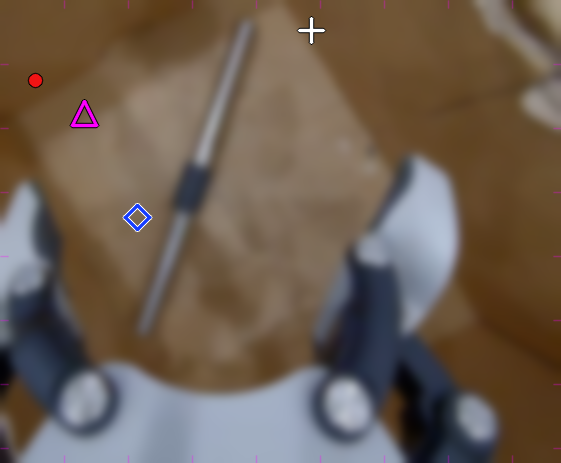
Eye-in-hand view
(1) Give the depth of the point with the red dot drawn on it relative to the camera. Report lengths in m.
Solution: 0.195
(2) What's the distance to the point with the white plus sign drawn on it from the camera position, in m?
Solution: 0.215
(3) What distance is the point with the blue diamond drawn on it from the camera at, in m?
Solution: 0.244
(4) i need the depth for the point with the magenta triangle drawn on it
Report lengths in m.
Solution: 0.229
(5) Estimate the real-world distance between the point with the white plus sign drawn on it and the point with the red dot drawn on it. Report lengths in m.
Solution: 0.178
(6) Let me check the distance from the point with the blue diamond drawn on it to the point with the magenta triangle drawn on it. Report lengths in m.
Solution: 0.083
